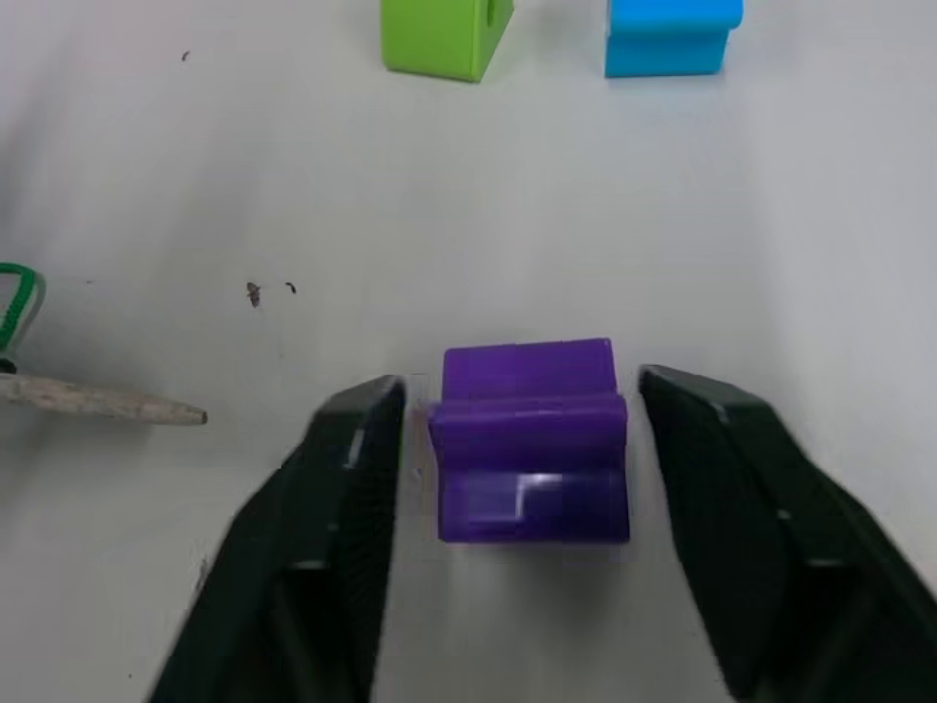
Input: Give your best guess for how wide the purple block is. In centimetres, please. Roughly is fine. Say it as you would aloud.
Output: Three centimetres
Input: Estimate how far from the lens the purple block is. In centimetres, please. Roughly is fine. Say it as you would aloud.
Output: Nine centimetres
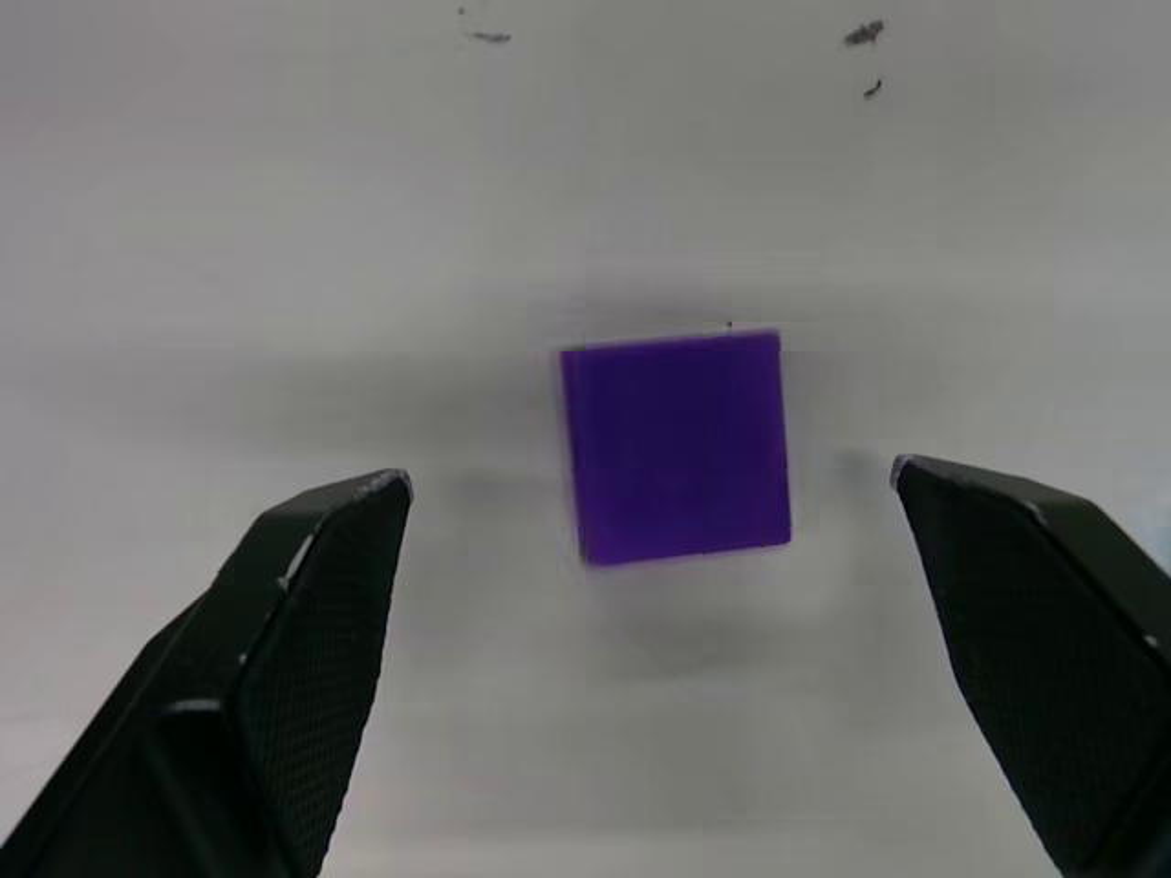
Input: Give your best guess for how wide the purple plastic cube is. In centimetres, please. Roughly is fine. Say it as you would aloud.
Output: Three centimetres
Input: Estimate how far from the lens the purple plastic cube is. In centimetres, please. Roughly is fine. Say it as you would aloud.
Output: Eleven centimetres
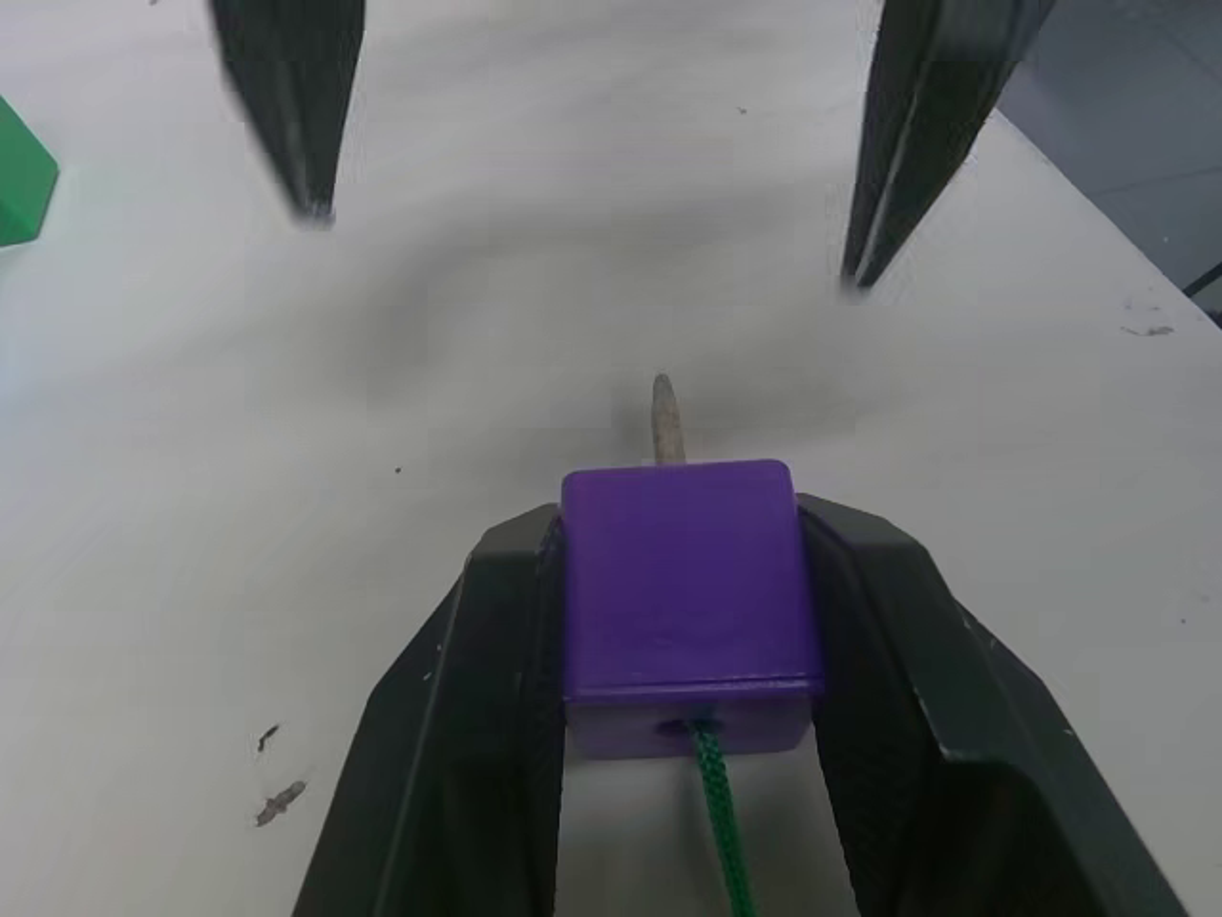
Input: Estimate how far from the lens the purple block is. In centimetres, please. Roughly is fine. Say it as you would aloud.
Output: Eight centimetres
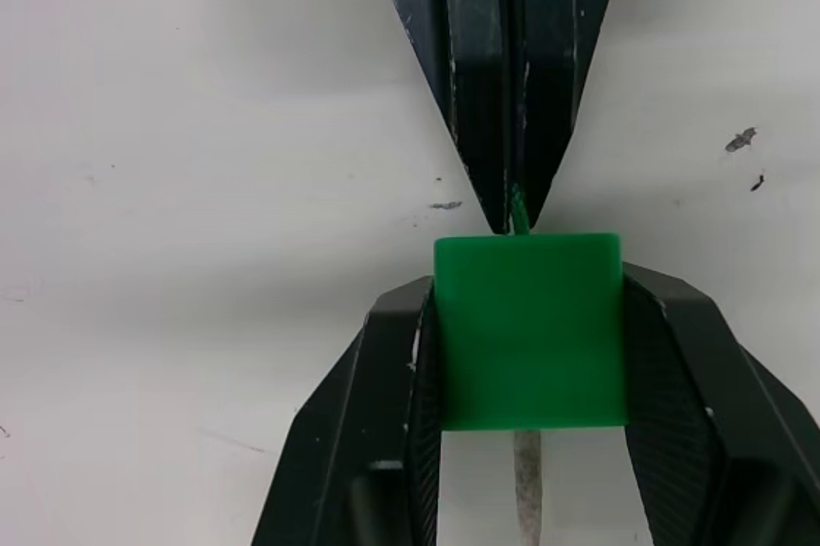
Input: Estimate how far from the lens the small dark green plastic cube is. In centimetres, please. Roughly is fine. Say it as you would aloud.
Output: Eight centimetres
